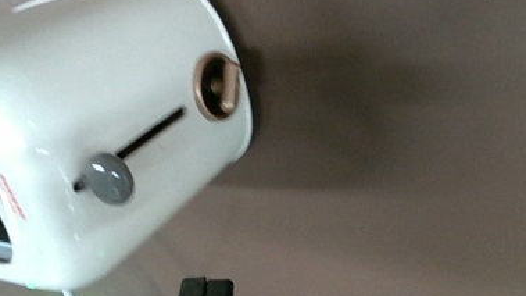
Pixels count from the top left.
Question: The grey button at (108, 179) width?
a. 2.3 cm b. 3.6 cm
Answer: a.

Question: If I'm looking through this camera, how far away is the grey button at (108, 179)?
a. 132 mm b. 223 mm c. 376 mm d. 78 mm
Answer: b.

